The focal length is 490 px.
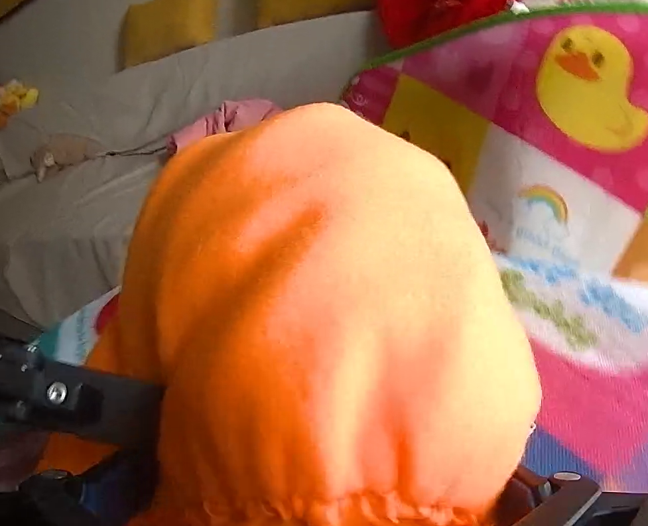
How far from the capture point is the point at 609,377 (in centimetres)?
19.4

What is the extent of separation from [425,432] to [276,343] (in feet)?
0.125

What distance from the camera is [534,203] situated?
447 mm

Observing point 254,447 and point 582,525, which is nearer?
point 582,525

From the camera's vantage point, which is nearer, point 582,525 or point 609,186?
point 582,525

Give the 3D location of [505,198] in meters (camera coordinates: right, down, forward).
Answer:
(0.182, -0.068, 0.469)

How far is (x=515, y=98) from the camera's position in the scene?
449 millimetres

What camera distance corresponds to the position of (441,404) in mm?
102

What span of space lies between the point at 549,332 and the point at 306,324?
171mm

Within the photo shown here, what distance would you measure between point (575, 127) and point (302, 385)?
42.2 cm

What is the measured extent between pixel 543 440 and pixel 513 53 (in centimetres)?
40.7

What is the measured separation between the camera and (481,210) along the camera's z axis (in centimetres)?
49.3

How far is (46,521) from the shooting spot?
0.063m

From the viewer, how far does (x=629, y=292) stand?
0.789ft

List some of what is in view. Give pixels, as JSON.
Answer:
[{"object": "grey sofa", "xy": [51, 227]}]

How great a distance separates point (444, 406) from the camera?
102 mm

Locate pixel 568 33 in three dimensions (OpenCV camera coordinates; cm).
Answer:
(23.2, -22.8, 39.3)

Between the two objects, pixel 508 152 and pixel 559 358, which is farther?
pixel 508 152
